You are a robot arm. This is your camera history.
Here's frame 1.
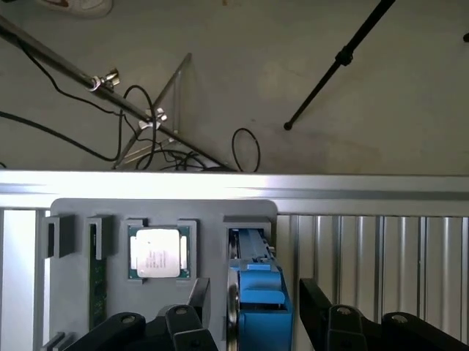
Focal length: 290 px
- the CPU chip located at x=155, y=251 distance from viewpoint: 249 mm
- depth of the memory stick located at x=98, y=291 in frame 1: 249 mm
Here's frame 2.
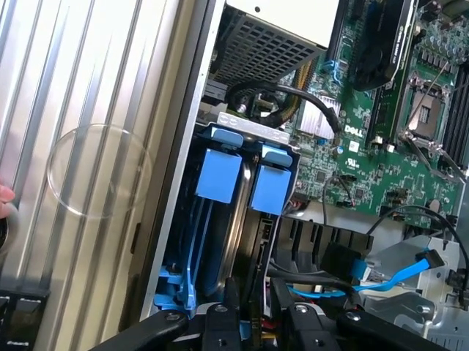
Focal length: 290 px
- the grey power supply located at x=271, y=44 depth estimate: 172 mm
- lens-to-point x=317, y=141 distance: 332 mm
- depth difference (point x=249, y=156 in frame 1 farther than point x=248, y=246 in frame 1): 930 mm
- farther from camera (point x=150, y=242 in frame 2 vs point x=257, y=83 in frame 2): point x=257, y=83 in frame 2
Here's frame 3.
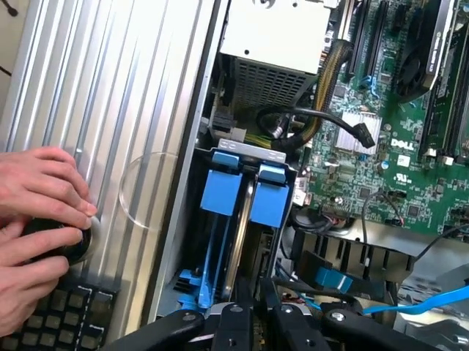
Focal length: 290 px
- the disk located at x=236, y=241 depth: 195 mm
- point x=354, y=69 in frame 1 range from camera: 1112 mm
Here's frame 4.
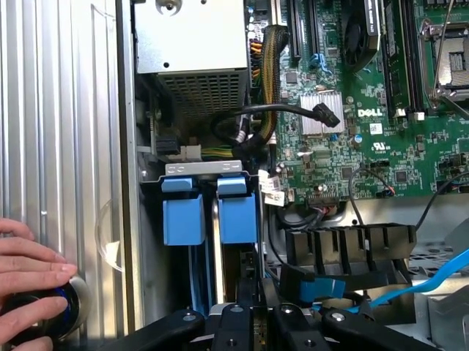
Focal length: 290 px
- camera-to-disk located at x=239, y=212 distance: 167 mm
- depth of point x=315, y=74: 315 mm
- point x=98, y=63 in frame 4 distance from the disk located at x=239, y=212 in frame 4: 285 mm
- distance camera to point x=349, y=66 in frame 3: 323 mm
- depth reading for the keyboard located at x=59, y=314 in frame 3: 311 mm
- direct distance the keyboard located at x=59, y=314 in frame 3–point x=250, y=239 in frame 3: 257 mm
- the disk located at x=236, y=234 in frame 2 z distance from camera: 170 mm
